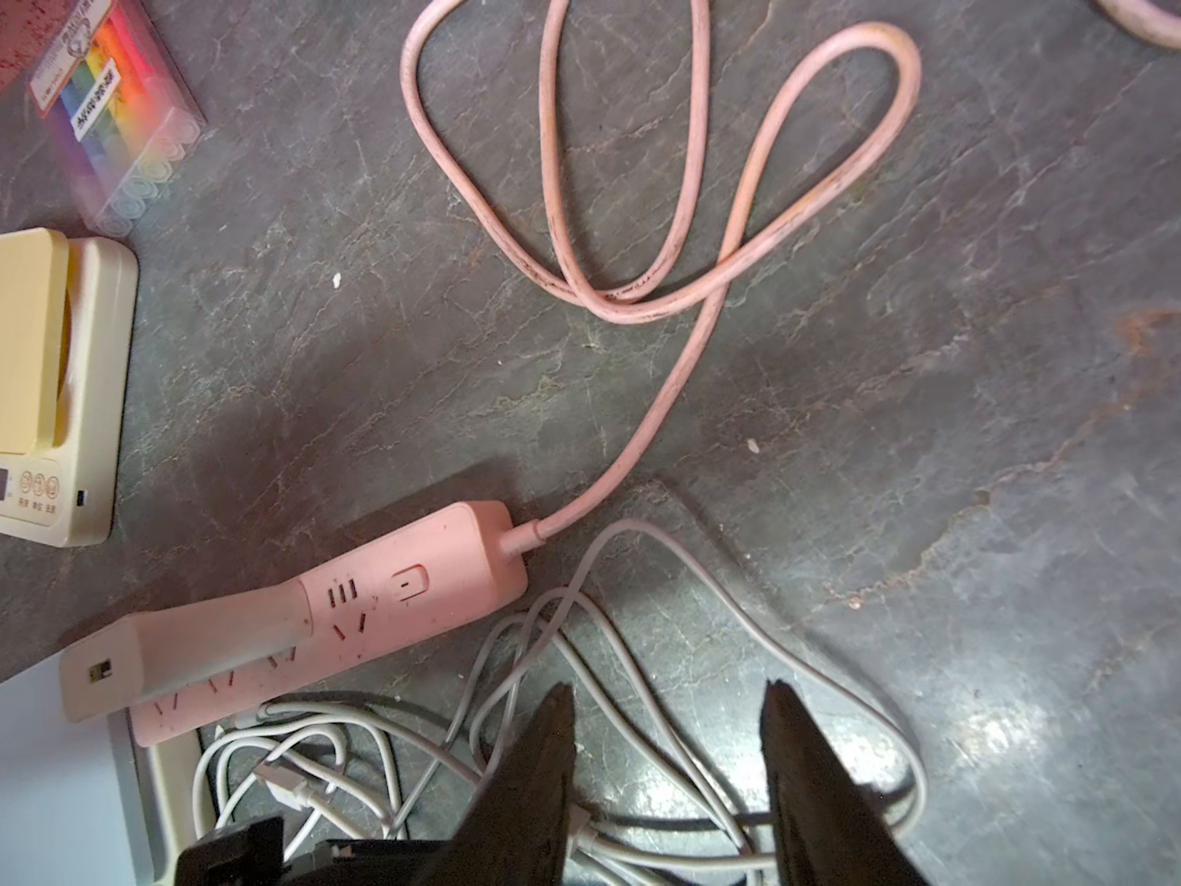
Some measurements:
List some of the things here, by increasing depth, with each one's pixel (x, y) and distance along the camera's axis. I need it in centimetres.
- pink power strip: [449, 568]; 20.1 cm
- white cable: [477, 737]; 22.4 cm
- colored marker set: [116, 112]; 30.6 cm

